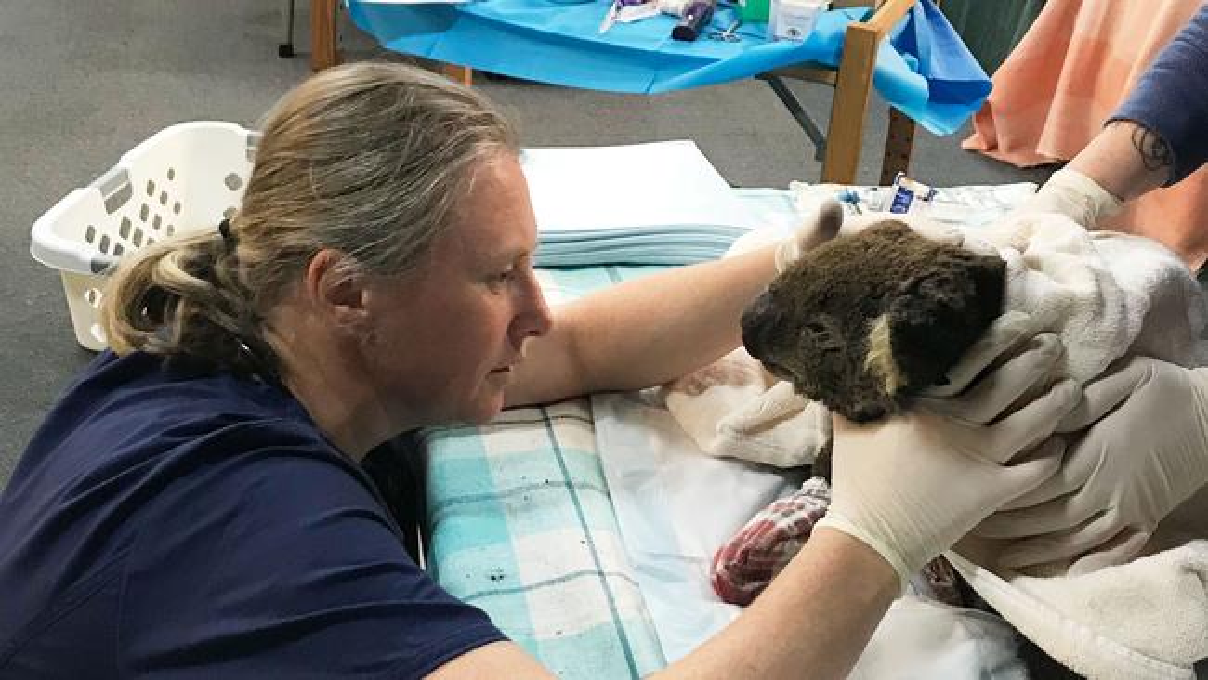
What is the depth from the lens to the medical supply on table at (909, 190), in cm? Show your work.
Opposite edges: (891, 193), (936, 193)
Actual size across the line of sight ~ 6.9 cm
Apparent size = 936 - 891 = 45 px
Focal length ~ 1170 px
Depth = focal length * actual size / apparent size = 1170 * 6.9 / 45 = 179.4 cm
